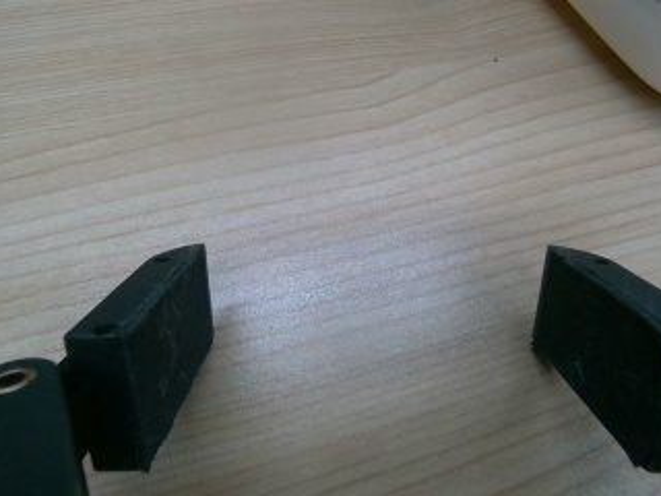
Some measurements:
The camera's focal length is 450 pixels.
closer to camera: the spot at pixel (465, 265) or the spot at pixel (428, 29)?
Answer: The spot at pixel (465, 265).
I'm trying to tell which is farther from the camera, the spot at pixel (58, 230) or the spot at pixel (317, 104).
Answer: The spot at pixel (317, 104).
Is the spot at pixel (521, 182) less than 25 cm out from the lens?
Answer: Yep.
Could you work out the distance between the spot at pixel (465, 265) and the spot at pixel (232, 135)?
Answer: 8.7 cm.
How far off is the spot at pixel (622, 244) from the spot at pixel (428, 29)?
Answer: 10.7 cm.
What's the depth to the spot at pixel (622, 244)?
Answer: 13.9 cm.
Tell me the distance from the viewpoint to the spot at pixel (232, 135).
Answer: 15.0 cm.
